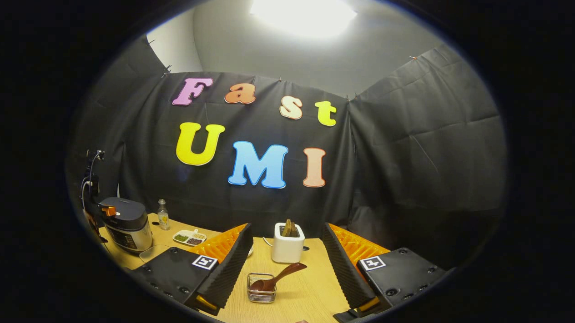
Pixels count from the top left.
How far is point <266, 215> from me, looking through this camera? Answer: ~33.2 inches
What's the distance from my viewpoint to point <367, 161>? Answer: ~36.8 inches
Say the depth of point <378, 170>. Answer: ~31.9 inches
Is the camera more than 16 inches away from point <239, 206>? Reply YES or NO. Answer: YES
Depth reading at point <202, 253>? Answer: ~2.9 inches
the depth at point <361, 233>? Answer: ~29.7 inches
